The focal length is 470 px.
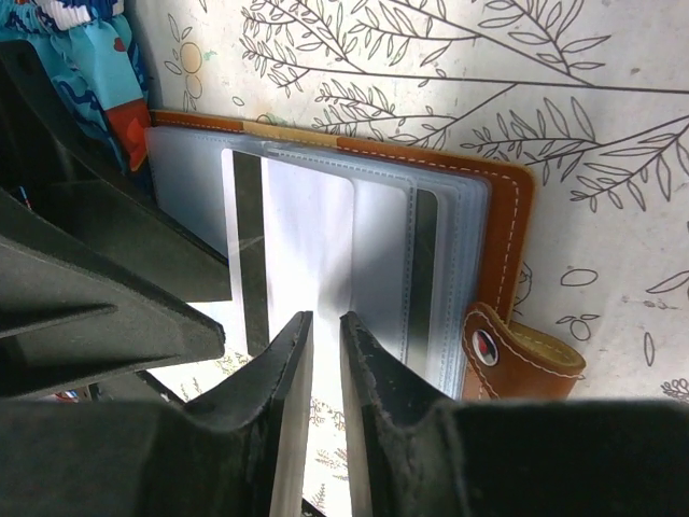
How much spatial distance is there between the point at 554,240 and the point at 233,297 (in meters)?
0.120

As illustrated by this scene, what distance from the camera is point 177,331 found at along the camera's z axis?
0.144 metres

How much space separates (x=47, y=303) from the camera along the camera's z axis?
0.449 ft

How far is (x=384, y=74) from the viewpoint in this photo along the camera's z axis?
0.413 feet

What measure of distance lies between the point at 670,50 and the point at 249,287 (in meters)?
0.139

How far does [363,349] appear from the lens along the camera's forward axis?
0.347 ft

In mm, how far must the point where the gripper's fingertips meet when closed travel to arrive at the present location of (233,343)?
65

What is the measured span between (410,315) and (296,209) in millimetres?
48

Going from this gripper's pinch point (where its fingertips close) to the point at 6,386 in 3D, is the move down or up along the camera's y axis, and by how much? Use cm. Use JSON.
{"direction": "down", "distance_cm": 2.1}

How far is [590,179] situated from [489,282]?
35 mm

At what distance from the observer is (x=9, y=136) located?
6.22 inches

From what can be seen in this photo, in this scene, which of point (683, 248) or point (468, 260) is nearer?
point (683, 248)

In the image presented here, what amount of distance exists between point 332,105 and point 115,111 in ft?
0.292

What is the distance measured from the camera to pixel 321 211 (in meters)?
0.142

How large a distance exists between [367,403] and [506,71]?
80mm

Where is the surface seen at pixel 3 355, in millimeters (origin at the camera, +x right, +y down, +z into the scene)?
(-111, 32, 146)

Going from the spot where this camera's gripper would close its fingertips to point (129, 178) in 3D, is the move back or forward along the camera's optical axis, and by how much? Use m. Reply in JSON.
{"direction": "forward", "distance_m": 0.040}

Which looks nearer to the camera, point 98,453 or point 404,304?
point 98,453

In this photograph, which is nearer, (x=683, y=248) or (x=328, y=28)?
(x=683, y=248)

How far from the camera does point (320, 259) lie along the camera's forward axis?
0.149 m

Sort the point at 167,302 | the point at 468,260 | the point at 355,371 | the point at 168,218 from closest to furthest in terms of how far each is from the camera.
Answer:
1. the point at 355,371
2. the point at 468,260
3. the point at 167,302
4. the point at 168,218

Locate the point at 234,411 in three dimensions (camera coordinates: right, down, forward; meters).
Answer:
(-0.017, 0.024, 0.071)

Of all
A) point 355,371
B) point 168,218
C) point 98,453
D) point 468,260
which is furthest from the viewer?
point 168,218

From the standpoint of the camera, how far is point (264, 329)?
180 millimetres

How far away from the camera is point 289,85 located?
14.7cm

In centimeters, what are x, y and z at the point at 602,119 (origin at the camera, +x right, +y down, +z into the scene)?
(5.4, -2.9, 9.9)

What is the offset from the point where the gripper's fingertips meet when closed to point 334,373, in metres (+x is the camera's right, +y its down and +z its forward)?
(0.002, 0.022, 0.020)
